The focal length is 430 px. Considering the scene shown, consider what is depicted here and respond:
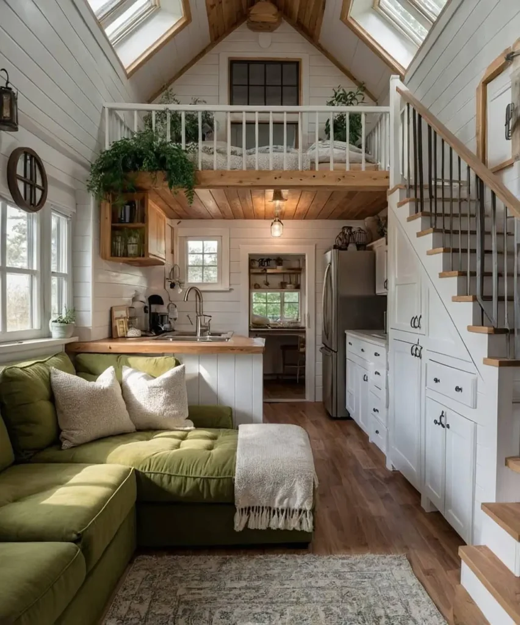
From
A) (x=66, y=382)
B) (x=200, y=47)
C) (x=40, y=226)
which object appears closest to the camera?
(x=66, y=382)

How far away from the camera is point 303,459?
2.18 meters

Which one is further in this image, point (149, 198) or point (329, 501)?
point (149, 198)

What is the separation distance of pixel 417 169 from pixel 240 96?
2971mm

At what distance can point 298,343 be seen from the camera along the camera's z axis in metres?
6.84

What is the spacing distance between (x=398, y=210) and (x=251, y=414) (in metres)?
1.82

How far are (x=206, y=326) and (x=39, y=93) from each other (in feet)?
7.33

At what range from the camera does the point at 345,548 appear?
2.21 m

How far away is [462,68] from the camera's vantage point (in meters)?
3.37

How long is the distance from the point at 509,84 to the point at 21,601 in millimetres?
3577

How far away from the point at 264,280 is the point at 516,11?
5057 mm

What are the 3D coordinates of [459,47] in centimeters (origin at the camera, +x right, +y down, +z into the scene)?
(156, -207, 339)

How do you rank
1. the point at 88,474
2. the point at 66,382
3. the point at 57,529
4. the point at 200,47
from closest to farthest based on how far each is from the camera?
the point at 57,529, the point at 88,474, the point at 66,382, the point at 200,47

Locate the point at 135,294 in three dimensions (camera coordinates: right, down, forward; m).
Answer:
(-1.26, -0.18, 4.39)

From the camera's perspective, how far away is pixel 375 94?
519cm

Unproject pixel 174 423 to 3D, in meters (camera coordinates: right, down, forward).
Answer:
(-0.52, 0.68, 2.65)

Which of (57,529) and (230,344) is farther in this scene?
(230,344)

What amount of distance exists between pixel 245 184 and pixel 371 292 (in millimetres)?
1832

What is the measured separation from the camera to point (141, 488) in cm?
212

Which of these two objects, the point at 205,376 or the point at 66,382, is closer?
the point at 66,382

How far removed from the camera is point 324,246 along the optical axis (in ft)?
17.6

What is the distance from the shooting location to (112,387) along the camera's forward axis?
8.34 feet

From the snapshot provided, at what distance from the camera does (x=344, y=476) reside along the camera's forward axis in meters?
3.17
